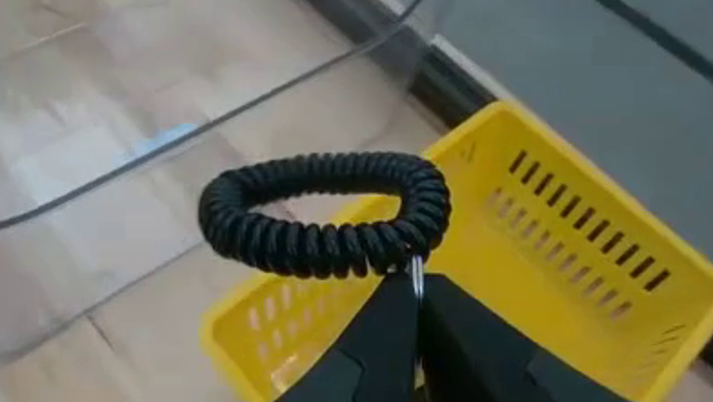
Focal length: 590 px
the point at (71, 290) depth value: 9 in
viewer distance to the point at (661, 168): 55 in
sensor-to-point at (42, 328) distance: 9 in
